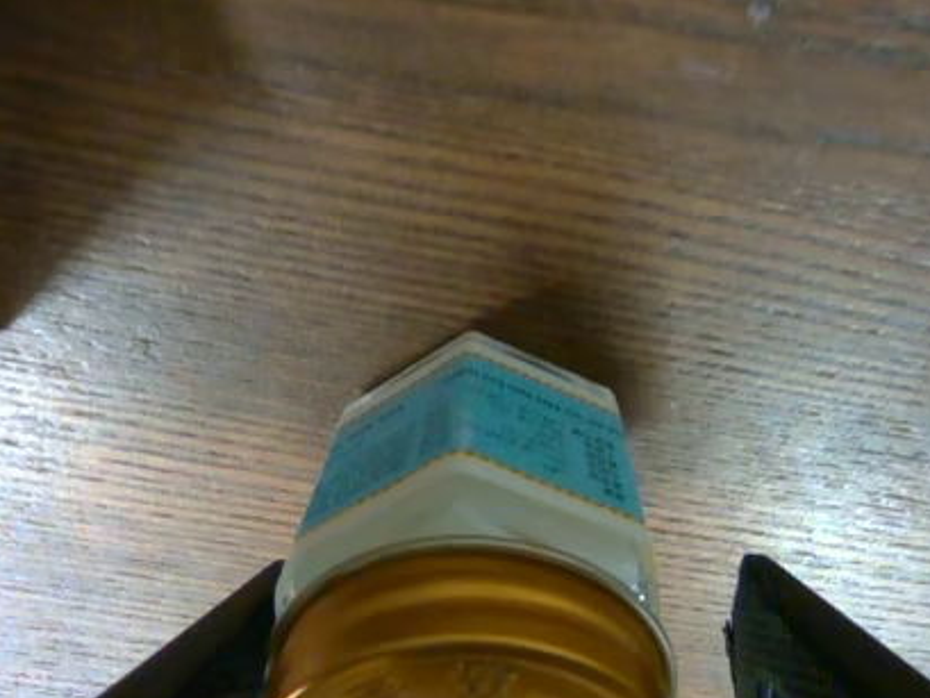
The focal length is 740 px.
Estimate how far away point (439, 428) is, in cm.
8.4
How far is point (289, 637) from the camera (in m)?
0.07
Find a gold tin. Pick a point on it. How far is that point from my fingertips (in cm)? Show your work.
Where the fingertips would meet: at (521, 598), depth ≈ 9.5 cm
Gold tin: at (476, 644), depth ≈ 6.4 cm
Forward = object depth − fingertip depth = 6.4 − 9.5 = -3.1 cm
Right of the fingertips ≈ -0.4 cm
Down from the fingertips ≈ -0.7 cm
Straight-line distance = √(forward² + right² + down²) = √((-3.1)² + (-0.4)² + (-0.7)²) = 3.2 cm
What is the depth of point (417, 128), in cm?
9.0
